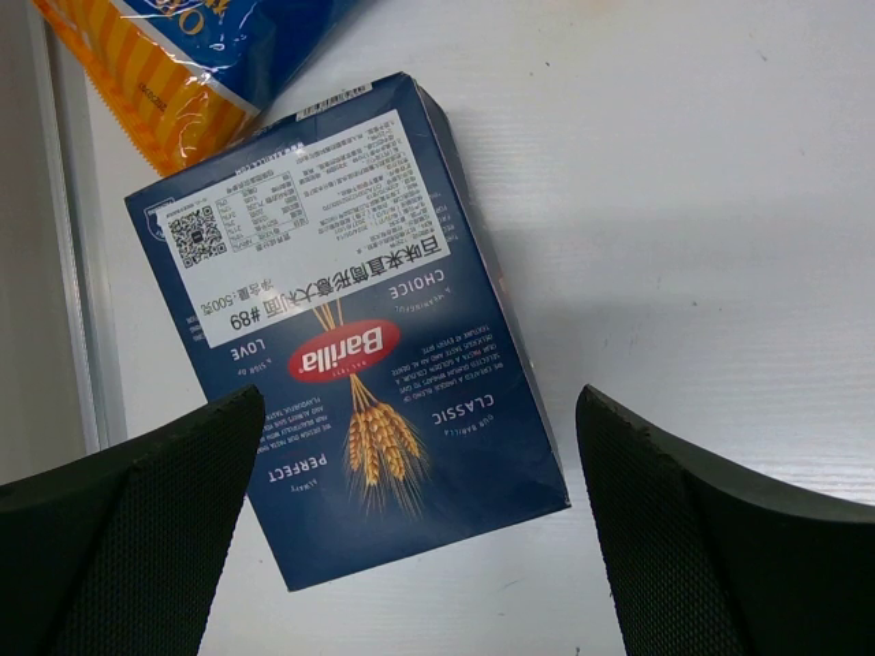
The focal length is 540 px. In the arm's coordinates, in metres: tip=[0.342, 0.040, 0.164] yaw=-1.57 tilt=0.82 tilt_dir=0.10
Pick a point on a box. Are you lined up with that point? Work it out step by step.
Box: at (343, 343)
Going straight down, the gripper lands at: (443, 359)
Offset right in the picture: about -0.042 m
Offset up in the picture: about 0.006 m
Picture right, in the arm's axes = (cos(yaw), sin(yaw)) = (cos(-1.57), sin(-1.57)) = (0.001, -1.000)
Picture up, in the arm's axes = (-sin(yaw), cos(yaw)) = (1.000, 0.001)
Move = offset right * picture right + offset up * picture up = -0.042 * (0.001, -1.000) + 0.006 * (1.000, 0.001) = (0.006, 0.042) m
Goal = tip + move = (0.342, 0.040) + (0.006, 0.042) = (0.348, 0.082) m
Length of the move = sqrt(0.006^2 + 0.042^2) = 0.042 m
Lined up (within 0.02 m)? 0.042 >= 0.02, so no
